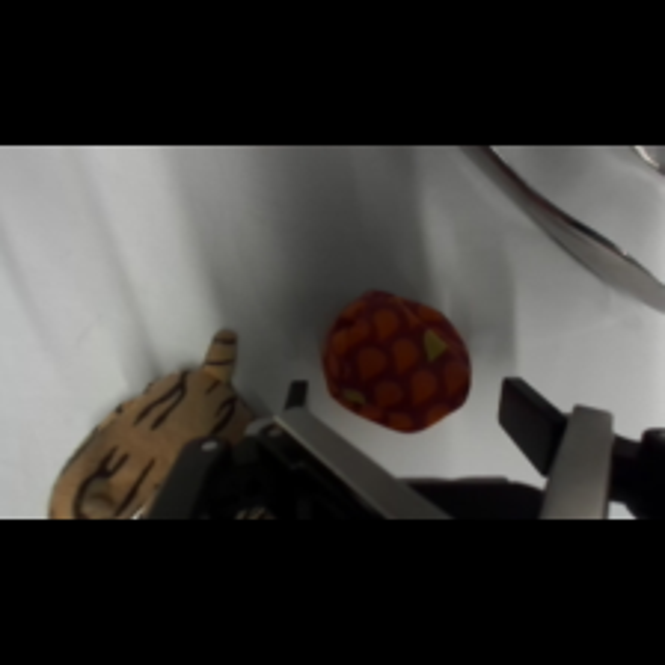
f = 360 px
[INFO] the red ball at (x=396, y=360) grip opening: 6.5 cm
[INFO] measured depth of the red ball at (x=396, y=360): 15.0 cm
